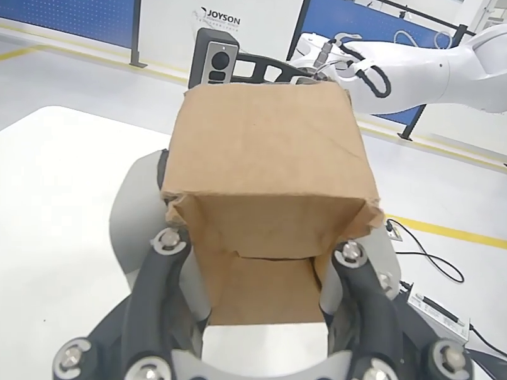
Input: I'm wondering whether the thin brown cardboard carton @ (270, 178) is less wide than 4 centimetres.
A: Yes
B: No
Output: B
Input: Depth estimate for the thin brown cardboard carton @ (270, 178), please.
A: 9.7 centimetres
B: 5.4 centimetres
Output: A
